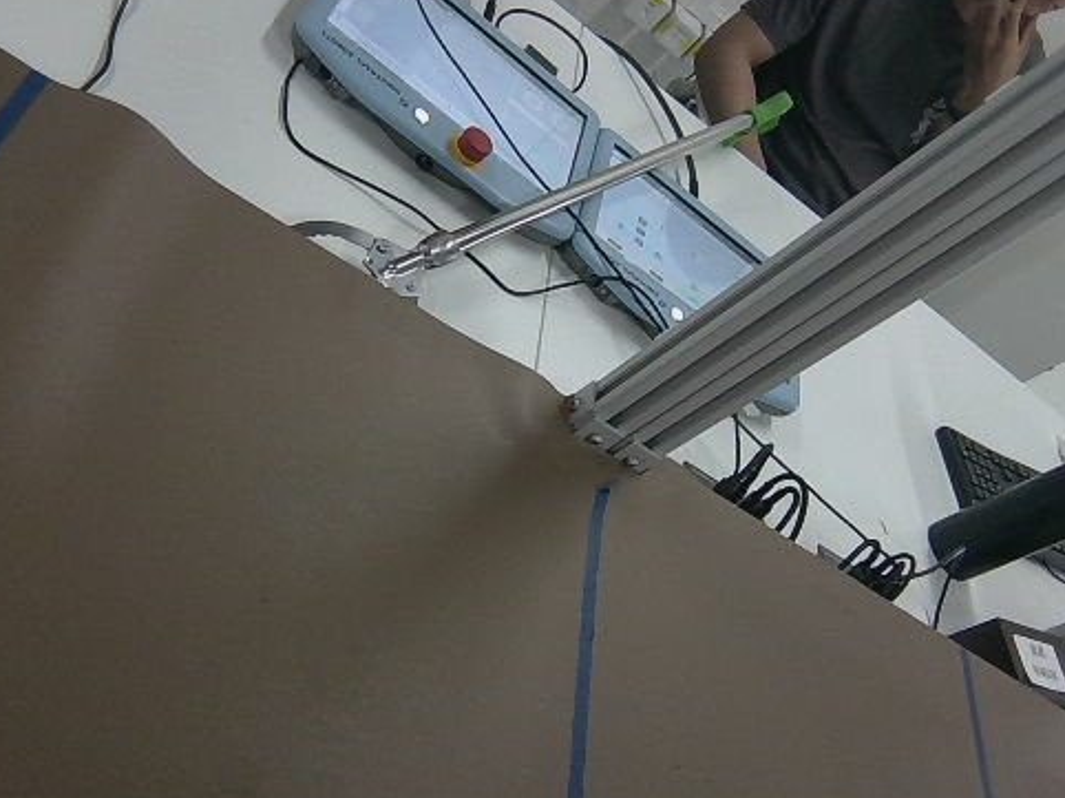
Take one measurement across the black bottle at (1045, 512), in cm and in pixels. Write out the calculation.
Actual size ≈ 6.8 cm
Opposite edges: (1031, 478), (1058, 541)
Size in pixels = √((1058 - 1031)² + (541 - 478)²) = 69 px
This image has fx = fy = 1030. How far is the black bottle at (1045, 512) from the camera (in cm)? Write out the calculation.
Depth = focal length × actual size / size in pixels = 1030 × 6.8 / 69 = 101.5 cm
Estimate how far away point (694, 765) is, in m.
0.594
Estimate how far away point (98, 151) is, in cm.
53.6
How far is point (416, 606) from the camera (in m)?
0.525
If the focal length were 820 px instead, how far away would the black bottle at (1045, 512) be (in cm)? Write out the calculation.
Depth = focal length × actual size / size in pixels = 820 × 6.8 / 69 = 80.8 cm
